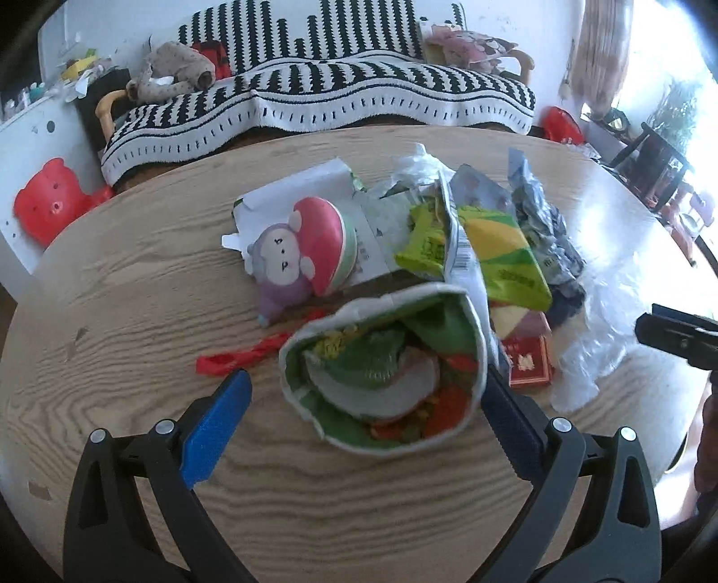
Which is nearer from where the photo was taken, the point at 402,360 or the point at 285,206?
the point at 402,360

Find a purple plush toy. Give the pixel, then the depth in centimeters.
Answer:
[296,256], 14.6 centimeters

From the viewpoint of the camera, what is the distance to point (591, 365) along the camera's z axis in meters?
0.094

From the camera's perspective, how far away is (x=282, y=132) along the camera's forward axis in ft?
2.336

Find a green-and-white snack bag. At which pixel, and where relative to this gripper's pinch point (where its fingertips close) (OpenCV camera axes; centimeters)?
(386, 372), offset (1.1, -0.2, -2.4)

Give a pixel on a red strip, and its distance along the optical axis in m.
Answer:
(242, 359), 0.144 m

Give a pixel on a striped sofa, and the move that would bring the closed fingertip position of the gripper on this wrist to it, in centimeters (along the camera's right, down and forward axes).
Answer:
(314, 99), offset (-13.4, -60.0, 53.2)

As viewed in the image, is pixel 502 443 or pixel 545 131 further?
pixel 545 131

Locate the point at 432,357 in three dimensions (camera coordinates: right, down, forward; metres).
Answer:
(0.029, 0.027, 0.107)

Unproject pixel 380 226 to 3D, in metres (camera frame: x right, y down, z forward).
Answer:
(0.013, -0.043, 0.180)

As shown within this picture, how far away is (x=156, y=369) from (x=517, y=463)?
8.06 inches

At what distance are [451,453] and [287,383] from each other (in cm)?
9.1

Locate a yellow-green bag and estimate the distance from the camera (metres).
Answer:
(503,256), 0.113 metres

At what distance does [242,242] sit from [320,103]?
0.705 meters

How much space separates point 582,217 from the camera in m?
0.250

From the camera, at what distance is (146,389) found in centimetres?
13.5

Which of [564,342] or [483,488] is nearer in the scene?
[483,488]

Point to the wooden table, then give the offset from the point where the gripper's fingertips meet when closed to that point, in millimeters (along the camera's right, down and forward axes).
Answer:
(135, 278), offset (-209, -46, 63)

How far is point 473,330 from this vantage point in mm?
90

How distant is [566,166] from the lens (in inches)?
13.48

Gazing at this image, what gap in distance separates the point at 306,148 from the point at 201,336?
27.4cm

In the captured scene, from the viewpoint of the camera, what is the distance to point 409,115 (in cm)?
75.3

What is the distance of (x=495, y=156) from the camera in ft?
1.065
